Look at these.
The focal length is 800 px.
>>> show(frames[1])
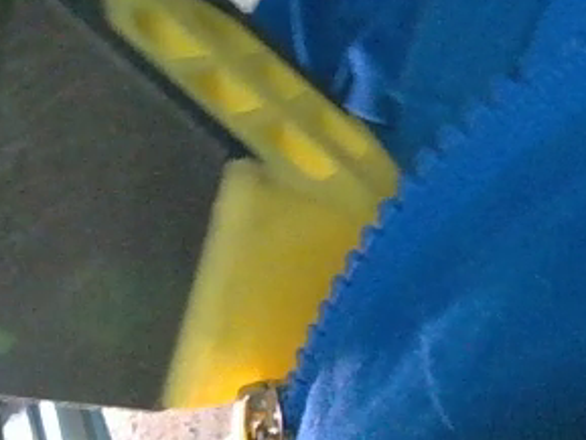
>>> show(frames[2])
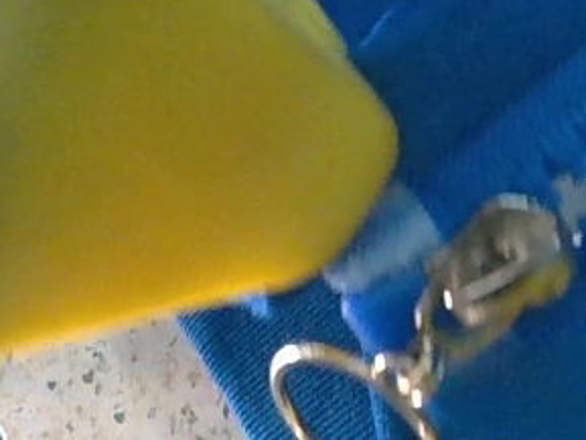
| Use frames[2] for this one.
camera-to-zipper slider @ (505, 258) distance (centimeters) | 6.4 |
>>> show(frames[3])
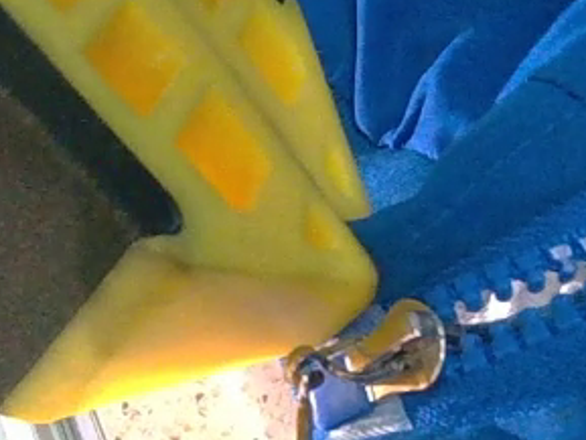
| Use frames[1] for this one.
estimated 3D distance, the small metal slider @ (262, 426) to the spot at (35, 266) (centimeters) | 3.5 |
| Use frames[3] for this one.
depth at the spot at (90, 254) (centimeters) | 6.2 |
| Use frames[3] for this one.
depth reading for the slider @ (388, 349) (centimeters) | 8.9 |
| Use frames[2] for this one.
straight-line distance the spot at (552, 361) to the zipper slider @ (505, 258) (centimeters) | 1.0 |
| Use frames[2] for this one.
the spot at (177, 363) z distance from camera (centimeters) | 21.3 |
